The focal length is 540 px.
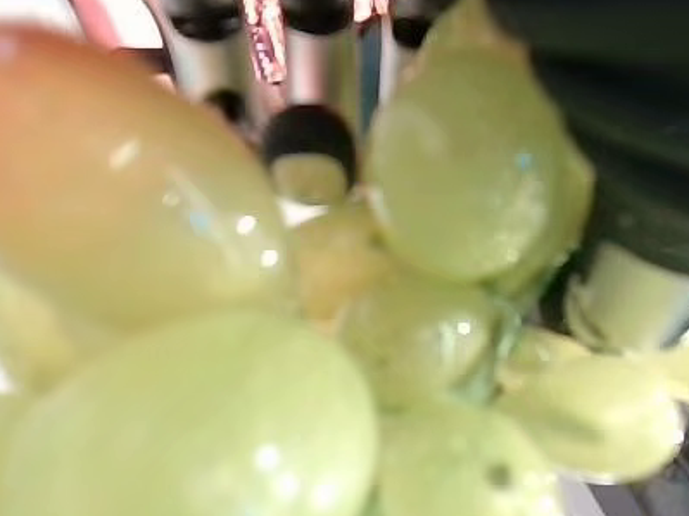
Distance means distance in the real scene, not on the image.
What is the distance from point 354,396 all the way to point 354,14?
0.08 metres

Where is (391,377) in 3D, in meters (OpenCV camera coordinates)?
(0.007, 0.018, 0.079)

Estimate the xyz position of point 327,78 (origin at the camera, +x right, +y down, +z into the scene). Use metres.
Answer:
(-0.004, -0.038, 0.115)

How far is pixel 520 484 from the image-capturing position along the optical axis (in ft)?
0.23

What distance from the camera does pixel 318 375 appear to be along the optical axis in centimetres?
7.0

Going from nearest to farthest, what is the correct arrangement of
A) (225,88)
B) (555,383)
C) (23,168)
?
1. (23,168)
2. (555,383)
3. (225,88)

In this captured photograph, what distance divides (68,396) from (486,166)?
56 millimetres

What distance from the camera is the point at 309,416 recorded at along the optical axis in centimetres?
6.7

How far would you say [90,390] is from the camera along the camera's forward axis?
63mm

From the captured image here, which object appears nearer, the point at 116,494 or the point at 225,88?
the point at 116,494

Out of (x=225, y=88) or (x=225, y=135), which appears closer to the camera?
(x=225, y=135)

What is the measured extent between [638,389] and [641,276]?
2.9cm

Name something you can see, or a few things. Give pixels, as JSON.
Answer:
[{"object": "grapes", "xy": [202, 463]}]

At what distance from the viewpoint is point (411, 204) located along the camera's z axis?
70mm

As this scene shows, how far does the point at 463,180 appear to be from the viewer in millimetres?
67

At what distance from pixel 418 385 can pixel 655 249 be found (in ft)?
0.12

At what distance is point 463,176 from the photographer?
66 millimetres

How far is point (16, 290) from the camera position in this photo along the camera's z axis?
0.206 feet
